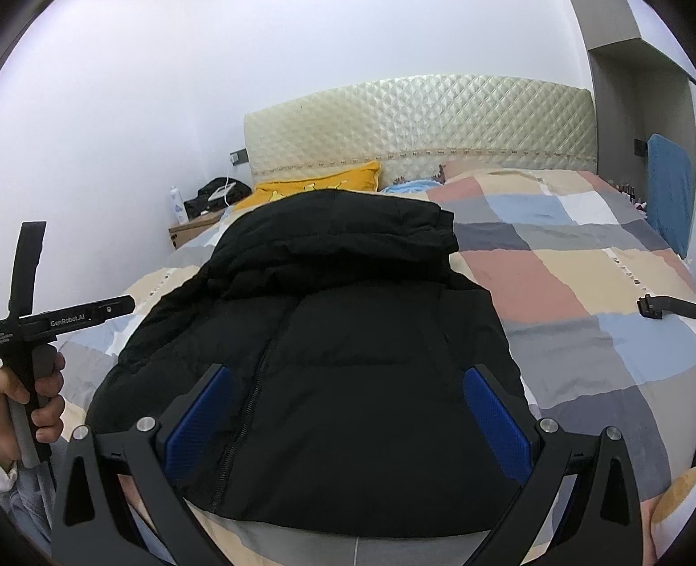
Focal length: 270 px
1. Range to the point at [213, 342]?
A. 500 millimetres
B. 341 millimetres
B
2. quick q: the point at [383, 440] under 400 millimetres from the cam?
A. No
B. Yes
B
3. Assess if the point at [262, 157] is at a larger distance from the camera than the point at [571, 268].
A. No
B. Yes
B
4. Determine whether the point at [465, 193] or the point at [193, 293] is closer to the camera.
A. the point at [465, 193]
B. the point at [193, 293]
B
